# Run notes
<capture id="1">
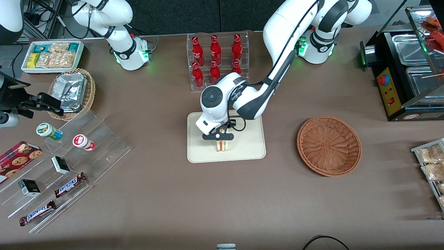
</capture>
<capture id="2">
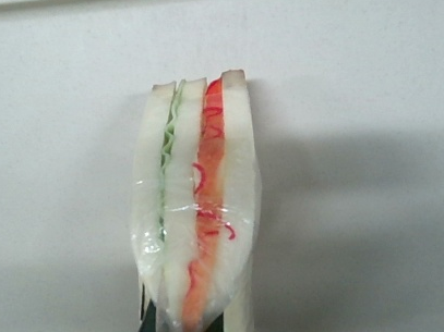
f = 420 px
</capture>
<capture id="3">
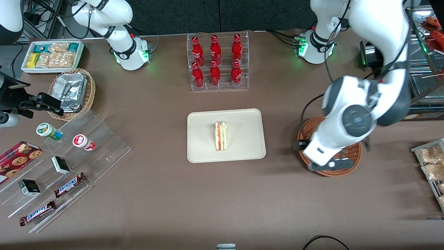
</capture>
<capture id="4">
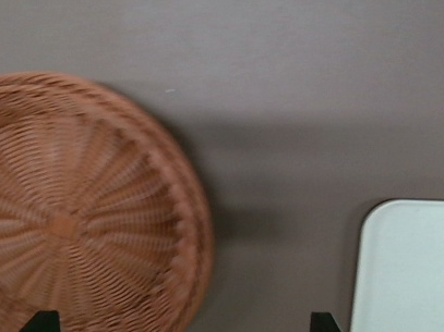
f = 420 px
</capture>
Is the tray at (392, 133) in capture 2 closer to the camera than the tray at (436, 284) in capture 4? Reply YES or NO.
YES
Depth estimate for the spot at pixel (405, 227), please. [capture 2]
24.3cm
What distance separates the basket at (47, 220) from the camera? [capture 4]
41.5cm
